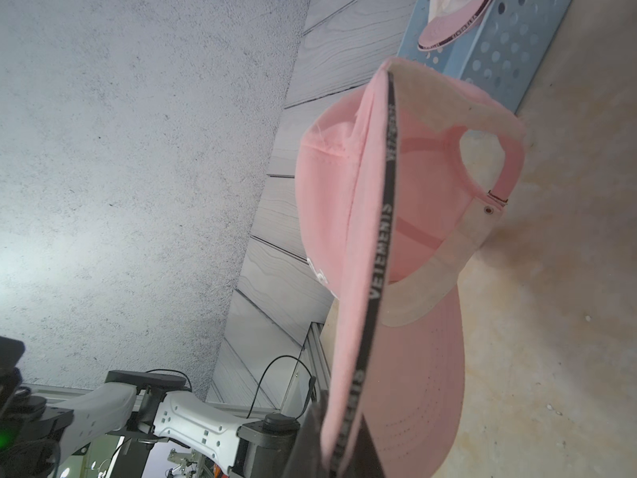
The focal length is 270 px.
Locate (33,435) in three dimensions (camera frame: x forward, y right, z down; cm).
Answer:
(27.0, -28.1, 18.1)

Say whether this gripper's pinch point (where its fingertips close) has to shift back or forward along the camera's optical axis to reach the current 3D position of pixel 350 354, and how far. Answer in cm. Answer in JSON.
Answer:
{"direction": "back", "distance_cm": 3.2}

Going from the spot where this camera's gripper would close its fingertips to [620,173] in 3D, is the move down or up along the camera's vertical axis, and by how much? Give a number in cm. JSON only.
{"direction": "up", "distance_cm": 9.7}

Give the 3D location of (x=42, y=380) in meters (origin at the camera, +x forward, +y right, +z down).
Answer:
(0.577, -0.577, 0.276)

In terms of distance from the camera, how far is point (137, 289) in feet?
1.892

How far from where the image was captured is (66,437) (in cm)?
30.8

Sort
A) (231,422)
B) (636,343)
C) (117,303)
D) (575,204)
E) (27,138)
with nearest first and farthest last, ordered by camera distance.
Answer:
(636,343)
(575,204)
(231,422)
(27,138)
(117,303)

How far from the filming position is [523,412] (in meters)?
0.183

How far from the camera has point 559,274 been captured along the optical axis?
18.8 centimetres

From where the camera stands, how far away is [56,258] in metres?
0.533

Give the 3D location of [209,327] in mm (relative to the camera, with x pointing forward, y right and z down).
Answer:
(630, -253, 195)

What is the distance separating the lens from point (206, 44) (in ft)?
1.662

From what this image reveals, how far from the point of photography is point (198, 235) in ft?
1.891

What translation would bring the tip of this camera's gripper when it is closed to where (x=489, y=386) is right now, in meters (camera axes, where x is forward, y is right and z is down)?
(0.121, 0.140, 0.062)

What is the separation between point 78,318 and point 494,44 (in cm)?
78.8

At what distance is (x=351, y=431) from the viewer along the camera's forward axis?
0.058m

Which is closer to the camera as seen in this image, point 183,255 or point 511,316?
point 511,316

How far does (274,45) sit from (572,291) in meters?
0.570

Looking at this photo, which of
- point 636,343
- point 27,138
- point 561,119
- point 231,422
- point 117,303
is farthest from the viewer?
point 117,303

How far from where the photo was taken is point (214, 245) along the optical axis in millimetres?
587

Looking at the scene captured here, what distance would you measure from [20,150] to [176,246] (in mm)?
270

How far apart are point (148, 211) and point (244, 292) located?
0.801 ft

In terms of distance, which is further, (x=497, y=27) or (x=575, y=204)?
(x=497, y=27)

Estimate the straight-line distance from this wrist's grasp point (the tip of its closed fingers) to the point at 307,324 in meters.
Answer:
0.588

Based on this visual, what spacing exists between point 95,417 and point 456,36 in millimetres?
584

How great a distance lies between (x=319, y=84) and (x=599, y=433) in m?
0.587

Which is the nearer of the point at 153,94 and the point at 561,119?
the point at 561,119
